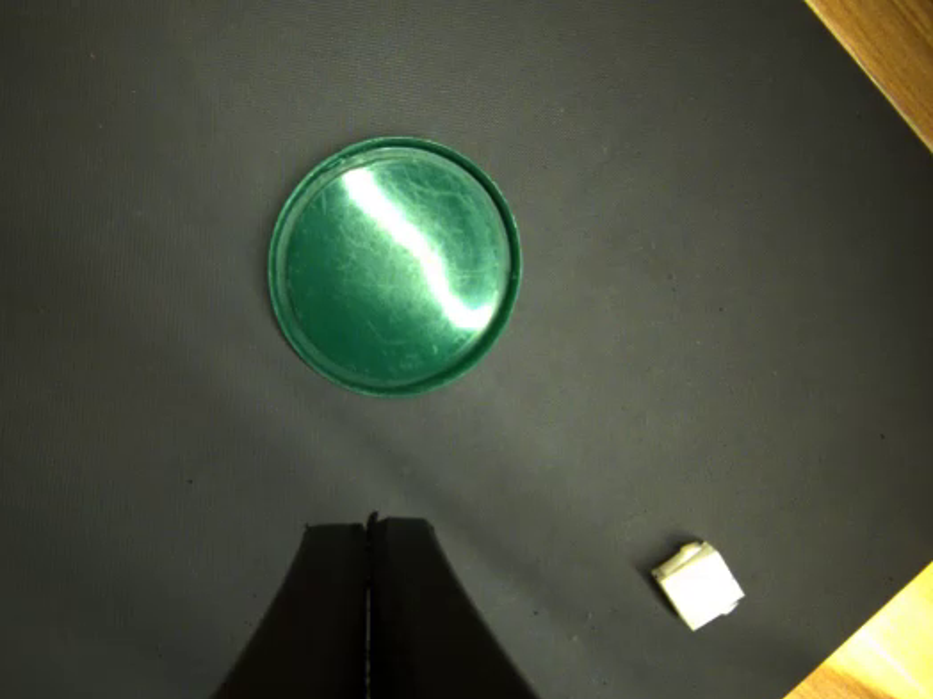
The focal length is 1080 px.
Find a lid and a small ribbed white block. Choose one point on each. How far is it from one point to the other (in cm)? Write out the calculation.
Lid: pixel (396, 249), depth ≈ 31.0 cm
Small ribbed white block: pixel (697, 582), depth ≈ 33.5 cm
Offset in the image plane ≈ 13.6 cm
Depth offset = 33.5 − 31.0 = 2.5 cm
Distance = √(offset in the image plane² + depth offset²) = √(13.6² + 2.5²) = 13.8 cm
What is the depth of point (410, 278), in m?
0.313
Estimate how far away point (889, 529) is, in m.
0.335
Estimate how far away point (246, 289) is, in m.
0.307
